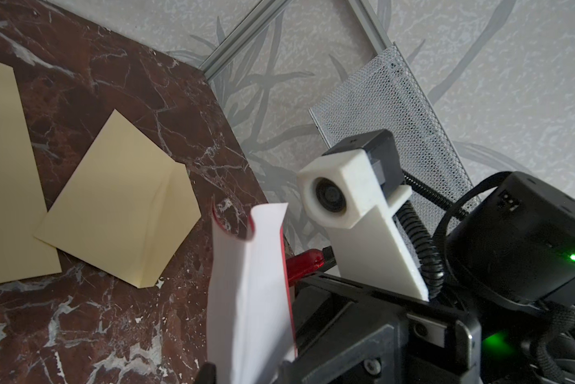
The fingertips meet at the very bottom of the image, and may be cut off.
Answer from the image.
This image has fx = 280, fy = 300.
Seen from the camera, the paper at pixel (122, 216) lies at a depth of 33 centimetres.
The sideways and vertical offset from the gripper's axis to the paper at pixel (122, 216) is 15 centimetres to the left and 6 centimetres down.
